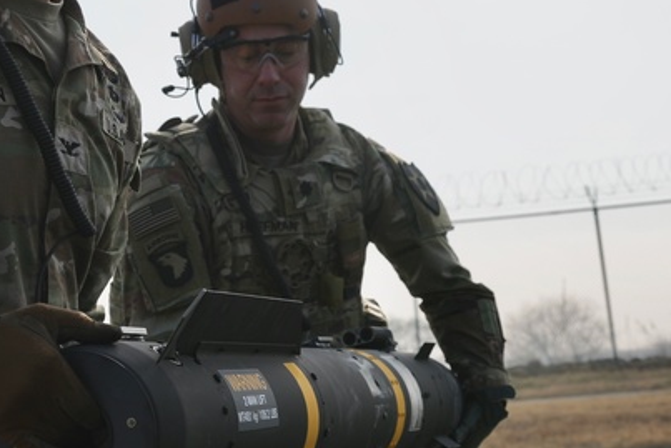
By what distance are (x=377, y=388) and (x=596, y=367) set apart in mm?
21169

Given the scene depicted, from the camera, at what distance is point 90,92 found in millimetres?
3362

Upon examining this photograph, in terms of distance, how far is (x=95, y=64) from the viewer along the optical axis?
3.43m

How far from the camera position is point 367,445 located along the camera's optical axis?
4.17 meters

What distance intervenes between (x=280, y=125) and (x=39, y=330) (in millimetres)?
2868

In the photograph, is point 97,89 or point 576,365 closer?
point 97,89

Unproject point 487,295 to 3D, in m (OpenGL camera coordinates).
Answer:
(0.51, -0.24, -5.77)

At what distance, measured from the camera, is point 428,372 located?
511cm

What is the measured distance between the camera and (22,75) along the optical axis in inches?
124

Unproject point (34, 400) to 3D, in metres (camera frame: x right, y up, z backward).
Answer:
(-0.47, -0.27, -2.67)

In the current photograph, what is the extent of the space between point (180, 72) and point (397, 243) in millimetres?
931

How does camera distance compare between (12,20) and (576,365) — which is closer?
(12,20)

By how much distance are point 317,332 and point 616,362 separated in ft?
65.9

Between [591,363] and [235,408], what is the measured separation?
22.6 meters

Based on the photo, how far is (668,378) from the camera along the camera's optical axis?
2306cm

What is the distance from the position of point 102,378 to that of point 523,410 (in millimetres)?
18348

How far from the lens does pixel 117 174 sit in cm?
350

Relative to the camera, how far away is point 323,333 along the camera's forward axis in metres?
5.39

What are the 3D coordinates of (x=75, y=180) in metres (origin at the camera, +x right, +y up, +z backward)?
(-0.49, 0.08, -3.23)

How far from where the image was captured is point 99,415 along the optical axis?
2.80 metres

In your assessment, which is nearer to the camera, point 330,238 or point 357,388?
point 357,388

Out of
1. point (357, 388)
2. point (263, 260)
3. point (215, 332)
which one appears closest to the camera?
point (215, 332)

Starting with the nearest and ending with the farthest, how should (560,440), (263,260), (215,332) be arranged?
(215,332) < (263,260) < (560,440)
